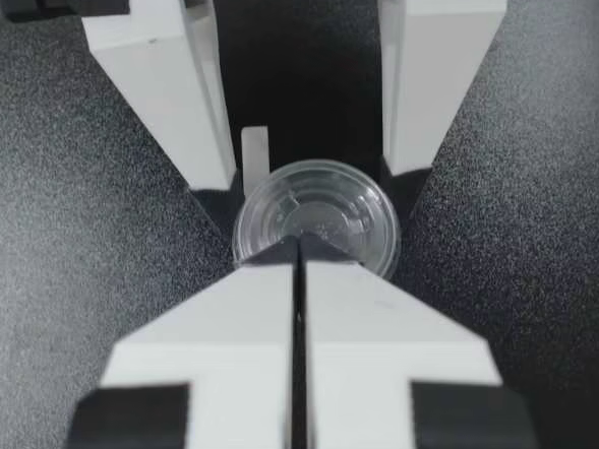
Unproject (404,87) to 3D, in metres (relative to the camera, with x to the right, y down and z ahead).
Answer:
(0.023, -0.030, 0.144)

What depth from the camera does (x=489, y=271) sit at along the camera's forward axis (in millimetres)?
205

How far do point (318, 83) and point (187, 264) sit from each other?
7.6 cm

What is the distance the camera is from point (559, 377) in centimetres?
19.6

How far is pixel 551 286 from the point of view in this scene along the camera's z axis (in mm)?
203

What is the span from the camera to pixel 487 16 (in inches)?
5.19

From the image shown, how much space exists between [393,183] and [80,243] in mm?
107

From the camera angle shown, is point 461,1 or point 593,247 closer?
point 461,1

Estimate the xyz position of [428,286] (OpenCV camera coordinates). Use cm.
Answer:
(4.0, 2.0, 20.4)

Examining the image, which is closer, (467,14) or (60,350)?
(467,14)

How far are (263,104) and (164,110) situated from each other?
78mm

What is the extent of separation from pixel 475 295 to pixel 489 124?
0.191 feet

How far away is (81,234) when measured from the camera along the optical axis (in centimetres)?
21.1

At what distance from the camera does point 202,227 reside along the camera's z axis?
0.689 ft

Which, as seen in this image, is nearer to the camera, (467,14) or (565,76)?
(467,14)

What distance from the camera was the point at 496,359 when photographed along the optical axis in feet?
0.648

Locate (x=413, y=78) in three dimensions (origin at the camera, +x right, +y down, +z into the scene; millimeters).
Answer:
(25, -32, 142)

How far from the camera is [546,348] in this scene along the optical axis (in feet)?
0.649

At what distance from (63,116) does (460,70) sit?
0.142 m

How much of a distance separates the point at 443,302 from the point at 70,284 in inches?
4.67

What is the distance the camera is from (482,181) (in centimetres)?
21.2
